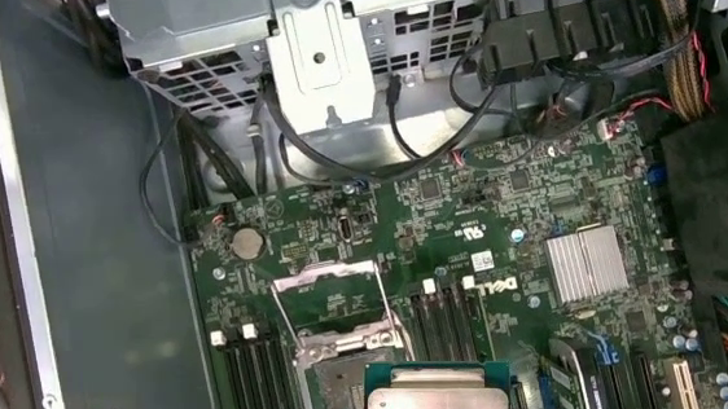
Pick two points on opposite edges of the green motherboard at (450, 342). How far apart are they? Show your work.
Physical size ≈ 30.3 cm
Edge pixels: (220, 394), (688, 290)
Size in the image = √((688 − 220)² + (394 − 290)²) = 479 px
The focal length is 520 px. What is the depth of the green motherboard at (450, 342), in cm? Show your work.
Distance = focal length × physical size ÷ size in the image = 520 × 30.3 ÷ 479 = 32.9 cm
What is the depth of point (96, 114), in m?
0.266
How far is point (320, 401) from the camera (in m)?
0.326
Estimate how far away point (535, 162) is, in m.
0.335
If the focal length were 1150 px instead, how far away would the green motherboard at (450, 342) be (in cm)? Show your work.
Distance = focal length × physical size ÷ size in the image = 1150 × 30.3 ÷ 479 = 72.7 cm
